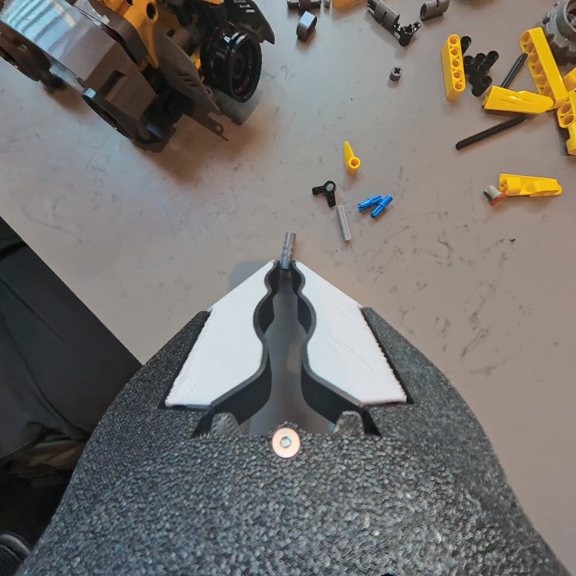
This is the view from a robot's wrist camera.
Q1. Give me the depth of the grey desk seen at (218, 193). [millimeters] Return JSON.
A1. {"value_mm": 164}

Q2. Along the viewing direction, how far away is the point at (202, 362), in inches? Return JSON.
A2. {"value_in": 2.9}

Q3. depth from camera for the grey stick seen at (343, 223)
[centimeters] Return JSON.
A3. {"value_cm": 15.5}

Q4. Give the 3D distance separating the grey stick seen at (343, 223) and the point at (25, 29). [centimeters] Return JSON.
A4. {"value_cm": 17.4}

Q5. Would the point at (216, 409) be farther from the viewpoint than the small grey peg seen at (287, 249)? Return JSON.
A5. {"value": false}

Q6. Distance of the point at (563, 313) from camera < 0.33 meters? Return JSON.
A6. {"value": true}

